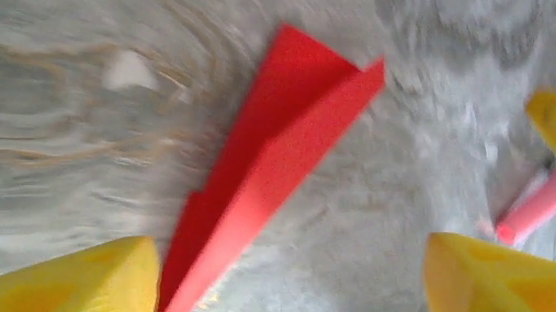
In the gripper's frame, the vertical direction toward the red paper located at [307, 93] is down.
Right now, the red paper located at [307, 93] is 149 mm from the gripper tips.
